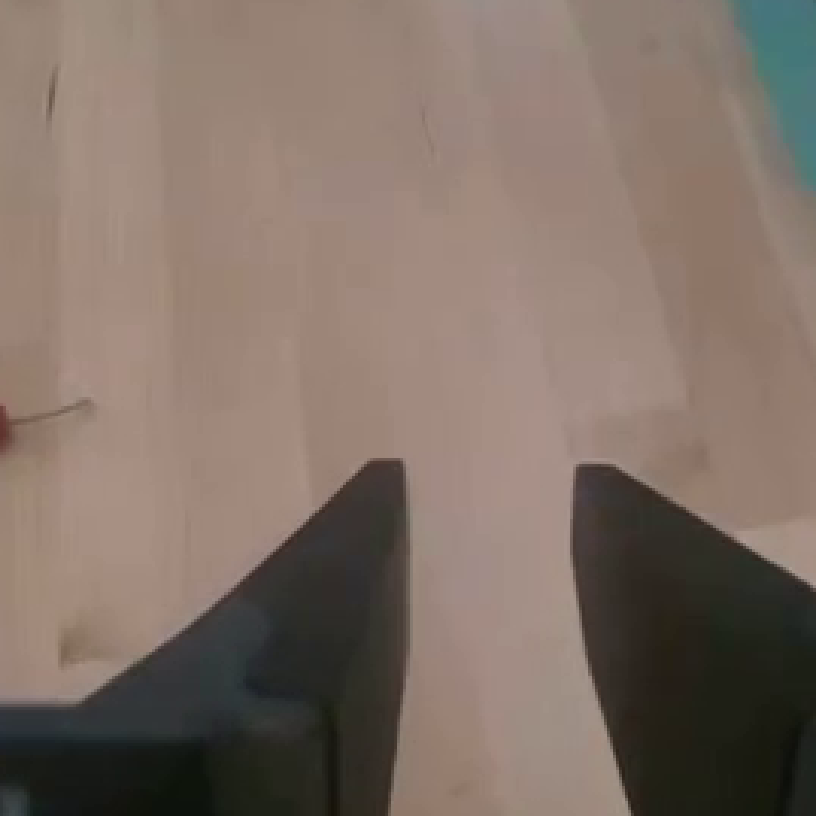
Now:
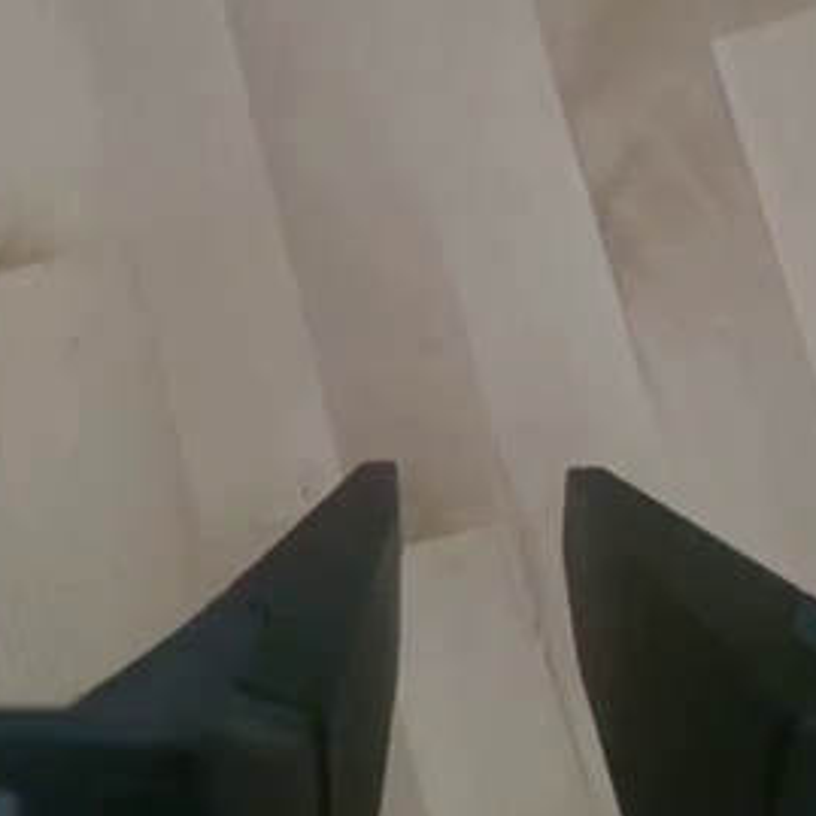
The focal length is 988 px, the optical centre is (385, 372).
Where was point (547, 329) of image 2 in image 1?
[573, 789]
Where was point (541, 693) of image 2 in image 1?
out of view
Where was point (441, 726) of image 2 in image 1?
out of view
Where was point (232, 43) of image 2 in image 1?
[310, 483]
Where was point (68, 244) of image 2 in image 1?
[135, 646]
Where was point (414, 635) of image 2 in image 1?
out of view
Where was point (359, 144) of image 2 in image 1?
[413, 588]
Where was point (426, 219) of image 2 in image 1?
[467, 667]
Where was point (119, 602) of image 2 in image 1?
out of view
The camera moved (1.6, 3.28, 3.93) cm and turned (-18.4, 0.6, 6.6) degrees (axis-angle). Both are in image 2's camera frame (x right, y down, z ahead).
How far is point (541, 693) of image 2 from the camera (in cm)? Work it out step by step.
In image 1: out of view, so can't triangulate
Depth ~ 28.4 cm
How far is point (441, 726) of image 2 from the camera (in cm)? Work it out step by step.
In image 1: out of view, so can't triangulate
Depth ~ 28.6 cm
